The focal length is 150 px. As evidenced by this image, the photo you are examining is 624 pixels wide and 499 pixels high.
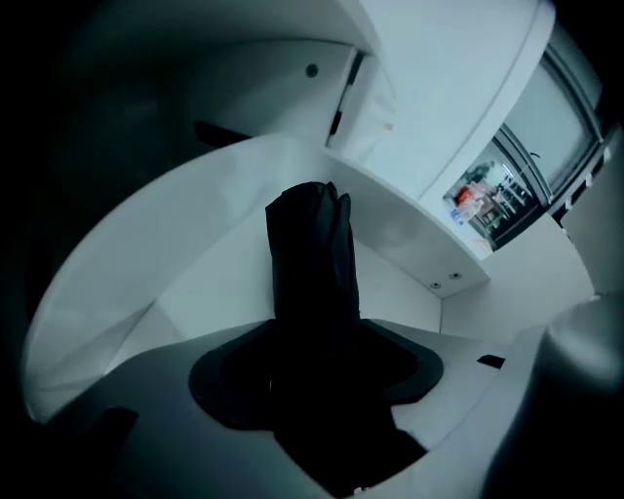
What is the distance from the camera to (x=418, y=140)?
531mm

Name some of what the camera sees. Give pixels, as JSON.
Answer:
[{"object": "umbrella", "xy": [312, 257]}]

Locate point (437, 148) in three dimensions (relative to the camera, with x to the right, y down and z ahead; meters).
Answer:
(0.601, -0.496, 0.510)

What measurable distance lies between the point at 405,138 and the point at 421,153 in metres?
0.112

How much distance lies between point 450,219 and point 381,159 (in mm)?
578

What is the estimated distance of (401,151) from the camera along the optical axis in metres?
0.607

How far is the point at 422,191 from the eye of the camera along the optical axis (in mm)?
697

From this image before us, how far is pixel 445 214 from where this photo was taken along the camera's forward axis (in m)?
0.724

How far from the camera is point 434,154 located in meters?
0.536

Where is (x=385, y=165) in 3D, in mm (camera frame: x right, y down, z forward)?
(388, -462, 694)

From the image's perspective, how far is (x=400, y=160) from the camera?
25.22 inches

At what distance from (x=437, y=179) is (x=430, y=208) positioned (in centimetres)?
17.9

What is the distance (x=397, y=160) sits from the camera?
0.648 metres

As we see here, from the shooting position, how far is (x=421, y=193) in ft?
2.320
